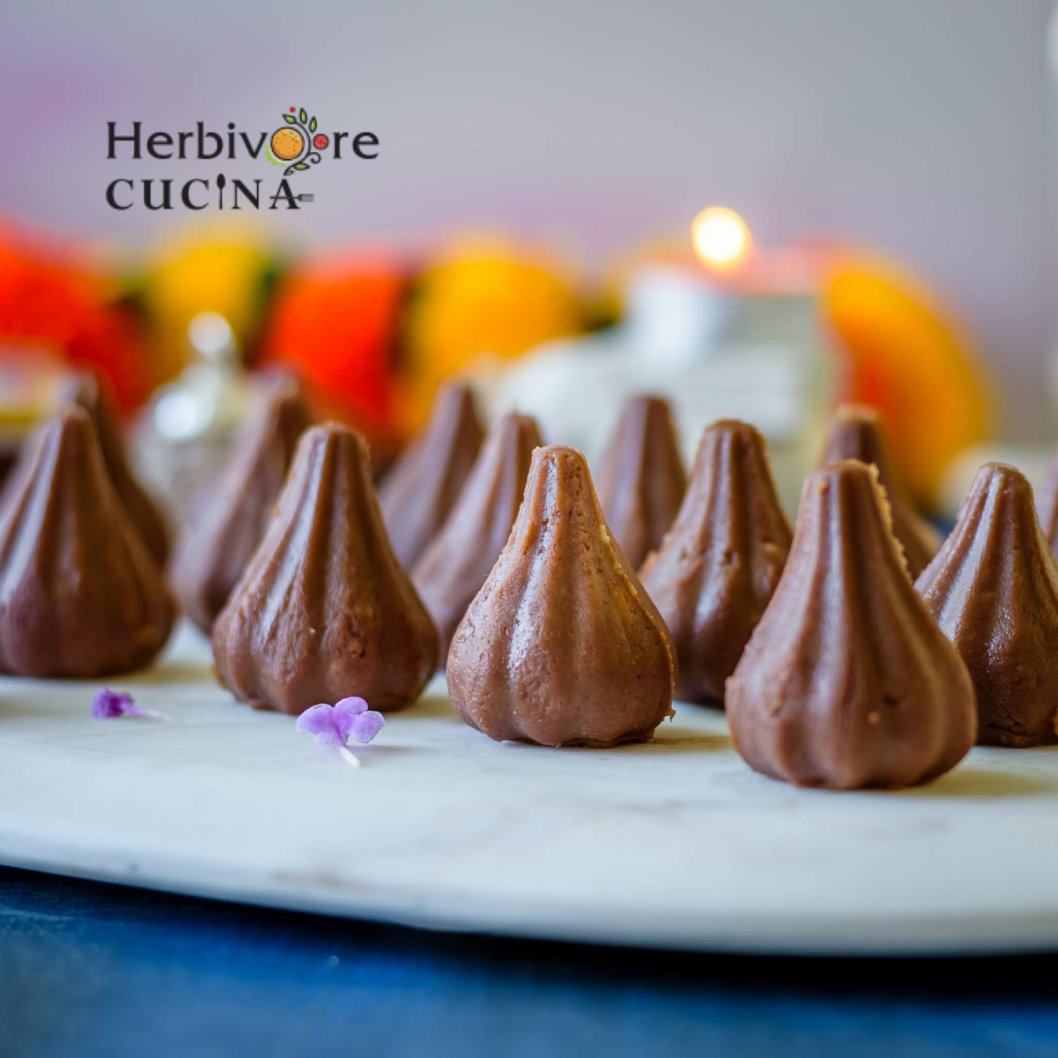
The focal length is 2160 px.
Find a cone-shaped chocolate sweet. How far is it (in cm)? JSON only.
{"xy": [850, 657], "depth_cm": 27.9}
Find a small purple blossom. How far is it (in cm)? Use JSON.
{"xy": [341, 724], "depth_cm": 30.5}
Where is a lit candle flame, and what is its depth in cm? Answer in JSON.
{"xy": [720, 238], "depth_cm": 40.9}
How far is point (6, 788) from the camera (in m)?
0.287
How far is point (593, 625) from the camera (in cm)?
30.0
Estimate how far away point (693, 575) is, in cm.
32.6
